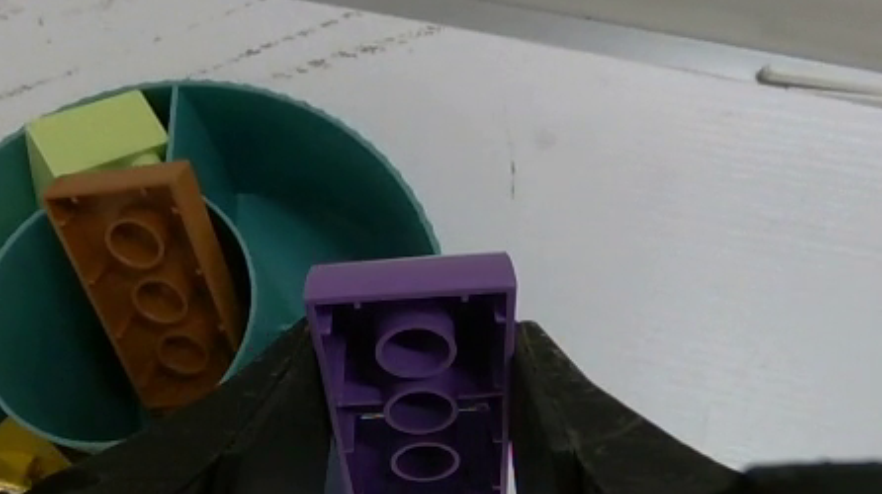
> To correct an aim that landed on the red-orange lego @ [133, 226] when the smooth purple brick @ [410, 330] was the target, which way in the image should it move, left or right? Return JSON.
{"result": "right"}
> Of the red-orange lego @ [133, 226] or the smooth purple brick @ [410, 330], which would a left-moving sweep hit last? Return JSON.
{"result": "the red-orange lego"}
